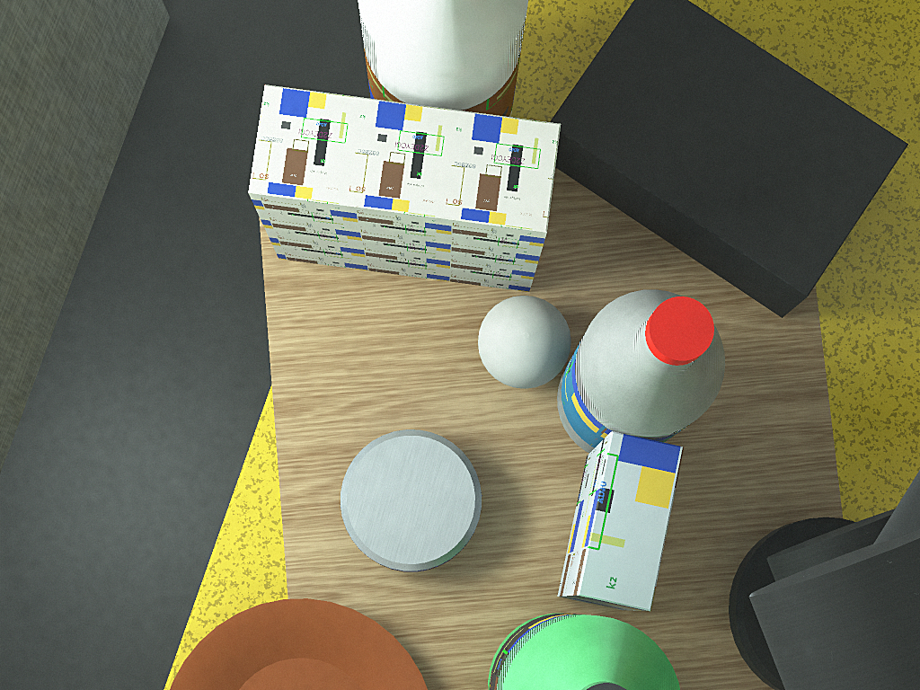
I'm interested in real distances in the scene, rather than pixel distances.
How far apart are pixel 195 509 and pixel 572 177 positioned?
812 mm

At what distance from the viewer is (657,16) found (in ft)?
3.589

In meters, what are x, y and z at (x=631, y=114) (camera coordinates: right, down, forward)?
(0.101, -0.136, 1.085)

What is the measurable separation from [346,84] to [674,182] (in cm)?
88.2

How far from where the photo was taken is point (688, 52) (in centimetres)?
109.1

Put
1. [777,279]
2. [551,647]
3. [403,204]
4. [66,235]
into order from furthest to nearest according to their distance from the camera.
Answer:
[66,235]
[777,279]
[403,204]
[551,647]

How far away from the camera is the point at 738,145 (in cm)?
108.3

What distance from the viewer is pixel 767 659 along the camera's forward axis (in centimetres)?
108.8

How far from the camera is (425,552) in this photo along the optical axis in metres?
1.094

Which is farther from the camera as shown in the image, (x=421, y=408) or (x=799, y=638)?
(x=421, y=408)

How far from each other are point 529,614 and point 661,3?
0.378 meters

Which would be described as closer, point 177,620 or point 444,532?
point 444,532

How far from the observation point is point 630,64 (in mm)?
1089

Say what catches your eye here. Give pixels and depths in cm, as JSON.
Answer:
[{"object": "ball", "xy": [524, 341], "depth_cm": 109.1}, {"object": "can", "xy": [411, 500], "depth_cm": 109.8}]

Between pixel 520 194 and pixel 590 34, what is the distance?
0.246m

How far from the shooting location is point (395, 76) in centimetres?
96.8

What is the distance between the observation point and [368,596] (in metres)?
1.125

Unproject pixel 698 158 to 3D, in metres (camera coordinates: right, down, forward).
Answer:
(0.141, -0.110, 1.082)
